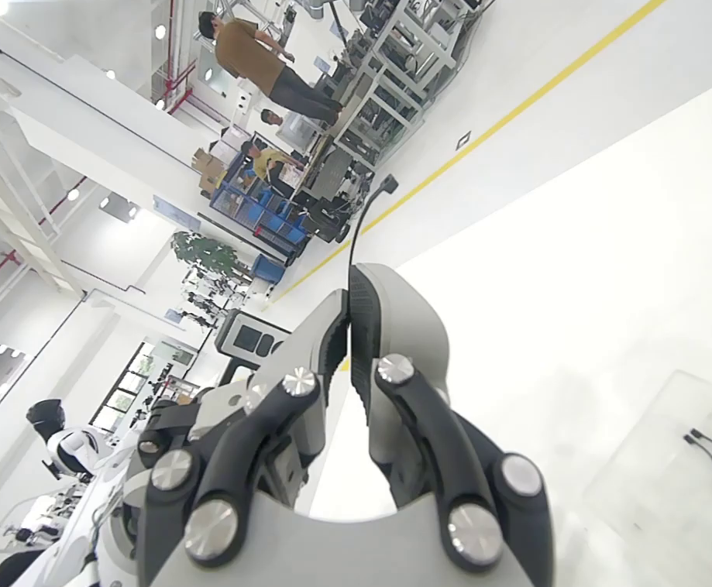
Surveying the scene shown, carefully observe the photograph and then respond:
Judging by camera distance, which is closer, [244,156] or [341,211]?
[341,211]

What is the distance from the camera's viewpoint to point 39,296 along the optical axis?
18.369 feet

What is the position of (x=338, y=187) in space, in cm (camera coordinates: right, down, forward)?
(-21.3, -123.3, 395.2)

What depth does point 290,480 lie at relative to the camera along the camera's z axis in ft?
0.28

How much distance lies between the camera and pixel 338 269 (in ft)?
10.97

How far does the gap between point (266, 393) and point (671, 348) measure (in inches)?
11.16

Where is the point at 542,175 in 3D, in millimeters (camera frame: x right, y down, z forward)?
(825, -526, 1539)

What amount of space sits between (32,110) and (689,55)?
5906mm

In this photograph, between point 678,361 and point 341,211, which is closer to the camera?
point 678,361

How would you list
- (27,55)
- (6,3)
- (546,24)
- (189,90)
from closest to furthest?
(546,24), (6,3), (27,55), (189,90)

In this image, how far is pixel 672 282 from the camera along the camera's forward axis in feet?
0.86

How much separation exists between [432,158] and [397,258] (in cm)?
95.1

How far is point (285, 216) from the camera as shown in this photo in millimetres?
4764

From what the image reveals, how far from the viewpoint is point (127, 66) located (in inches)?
208.77

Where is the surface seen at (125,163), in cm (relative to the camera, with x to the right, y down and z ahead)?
(-302.3, -171.1, 437.1)

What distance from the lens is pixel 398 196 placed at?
2.96 meters

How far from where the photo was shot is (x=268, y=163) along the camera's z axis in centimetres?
399.2

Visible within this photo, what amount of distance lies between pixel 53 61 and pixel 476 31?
16.543ft

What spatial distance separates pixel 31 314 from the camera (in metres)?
5.46

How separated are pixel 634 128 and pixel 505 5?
2.69 m

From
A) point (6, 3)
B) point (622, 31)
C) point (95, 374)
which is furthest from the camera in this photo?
point (95, 374)

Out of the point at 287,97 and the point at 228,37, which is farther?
the point at 287,97

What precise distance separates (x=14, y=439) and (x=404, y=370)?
707.2cm
